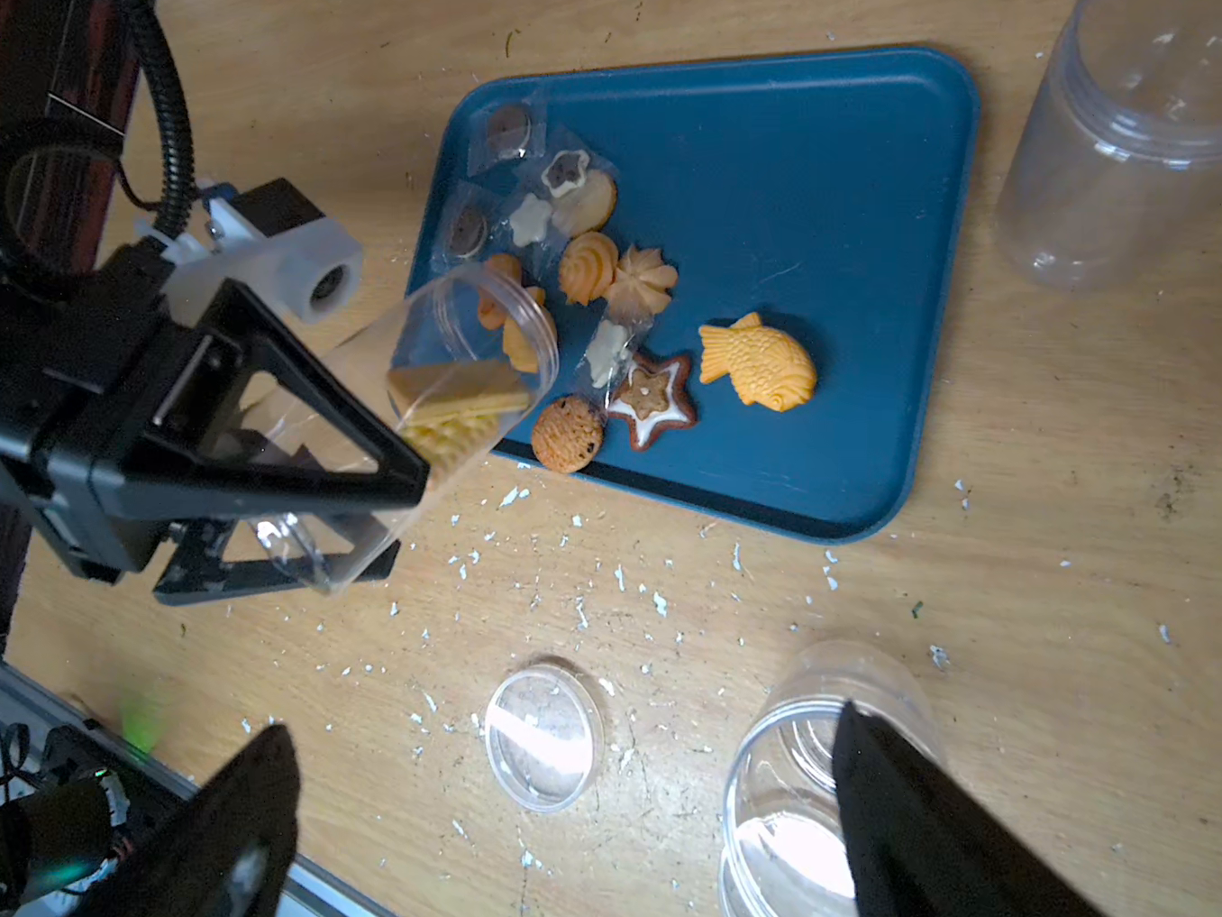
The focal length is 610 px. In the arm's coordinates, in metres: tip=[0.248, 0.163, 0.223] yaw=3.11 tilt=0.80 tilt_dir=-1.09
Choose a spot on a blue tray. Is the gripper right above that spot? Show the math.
Blue tray: at (854, 248)
Going straight down, the gripper lands at: (771, 622)
Gap right in the picture: about 0.050 m
Gap up in the picture: about 0.164 m
Picture right, in the arm's axes = (cos(yaw), sin(yaw)) = (cos(3.11), sin(3.11)) = (-1.000, 0.032)
Picture up, in the arm's axes = (-sin(yaw), cos(yaw)) = (-0.032, -1.000)
Move = gap right * picture right + gap up * picture up = 0.050 * (-1.000, 0.032) + 0.164 * (-0.032, -1.000) = (-0.055, -0.162) m
Target = tip + move = (0.248, 0.163) + (-0.055, -0.162) = (0.193, 0.001) m
Distance to move = sqrt((-0.055)^2 + (-0.162)^2) = 0.171 m
Lined up (within 0.02 m)? 0.171 >= 0.02, so no
